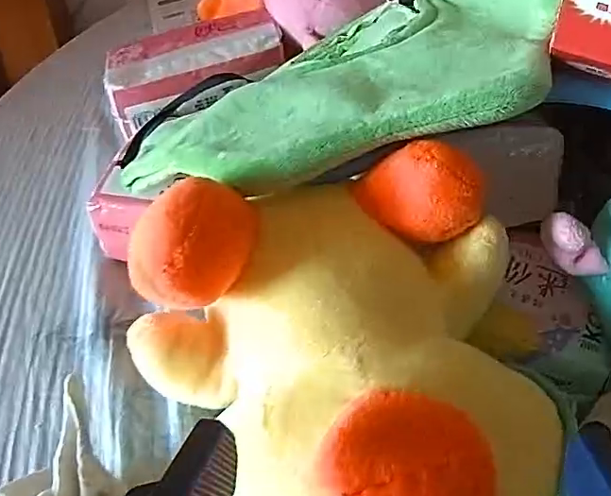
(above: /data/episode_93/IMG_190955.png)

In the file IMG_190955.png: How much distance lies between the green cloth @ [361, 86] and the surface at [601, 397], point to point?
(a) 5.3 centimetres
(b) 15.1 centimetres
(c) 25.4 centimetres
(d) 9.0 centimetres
b
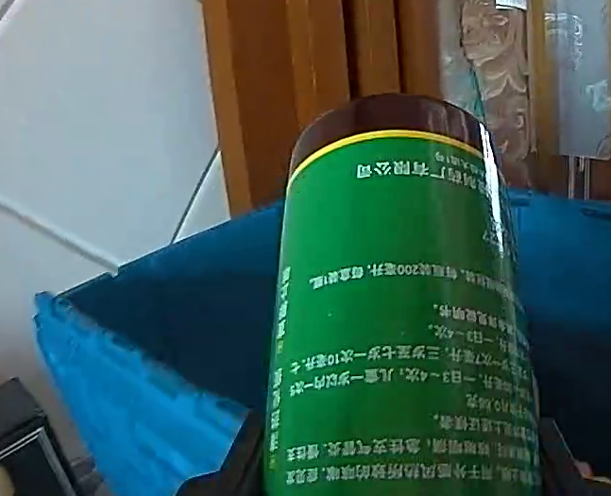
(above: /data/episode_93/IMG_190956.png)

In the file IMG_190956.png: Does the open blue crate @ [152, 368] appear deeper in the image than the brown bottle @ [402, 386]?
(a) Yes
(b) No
a
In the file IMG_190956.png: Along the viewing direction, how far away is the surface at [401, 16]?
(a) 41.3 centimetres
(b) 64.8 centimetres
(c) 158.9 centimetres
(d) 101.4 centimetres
d
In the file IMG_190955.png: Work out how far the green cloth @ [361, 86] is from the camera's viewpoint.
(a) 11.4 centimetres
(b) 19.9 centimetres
b
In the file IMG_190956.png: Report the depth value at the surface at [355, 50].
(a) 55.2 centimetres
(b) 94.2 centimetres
b
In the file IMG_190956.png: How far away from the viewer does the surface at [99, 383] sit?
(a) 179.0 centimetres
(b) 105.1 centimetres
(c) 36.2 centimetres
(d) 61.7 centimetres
c
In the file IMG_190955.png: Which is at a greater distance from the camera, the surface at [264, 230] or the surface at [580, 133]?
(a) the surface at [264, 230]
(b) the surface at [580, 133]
b
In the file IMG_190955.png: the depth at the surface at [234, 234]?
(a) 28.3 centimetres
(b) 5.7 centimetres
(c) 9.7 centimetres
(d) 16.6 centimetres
d
